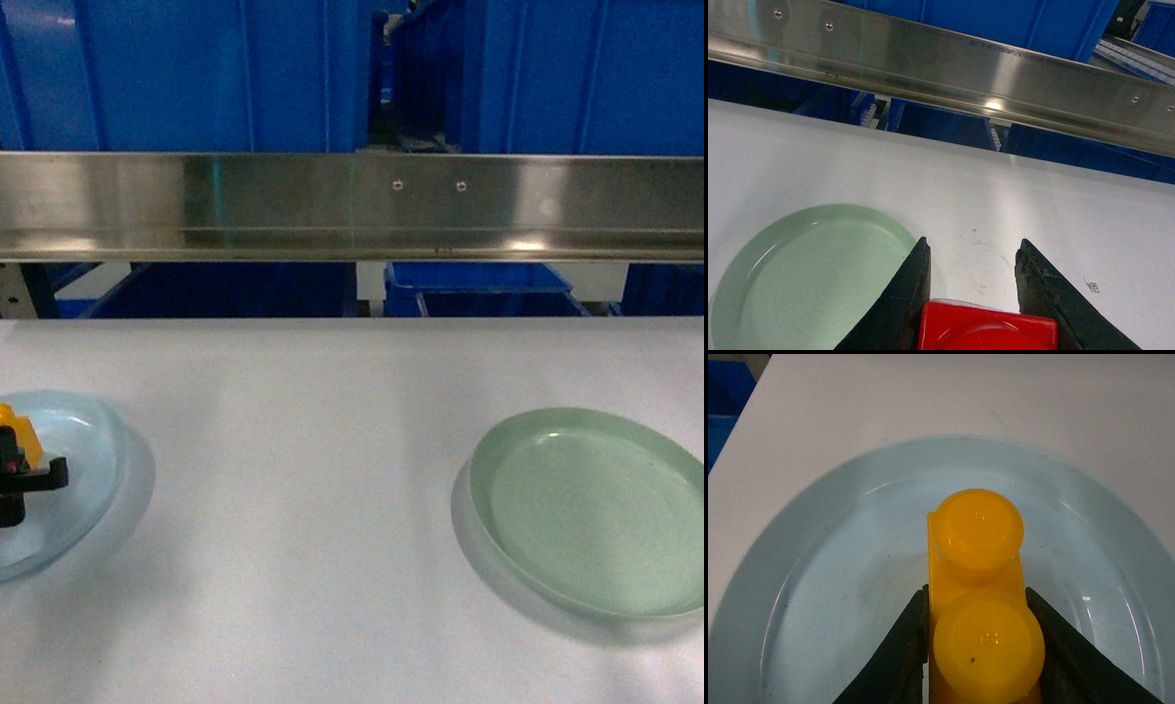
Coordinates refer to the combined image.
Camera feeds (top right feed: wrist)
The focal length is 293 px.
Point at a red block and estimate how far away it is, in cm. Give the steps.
Pixel: (989, 332)
Endpoints: (920, 325), (1057, 325)
Span in pixels = 1057 - 920 = 137 px
True span ≈ 3.3 cm
Depth = focal length · true span / span in pixels = 293 · 3.3 / 137 = 7.1 cm
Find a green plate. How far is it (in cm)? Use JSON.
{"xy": [803, 277], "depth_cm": 27.8}
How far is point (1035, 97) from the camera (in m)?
0.392
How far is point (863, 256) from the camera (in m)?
0.306
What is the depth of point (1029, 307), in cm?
8.5
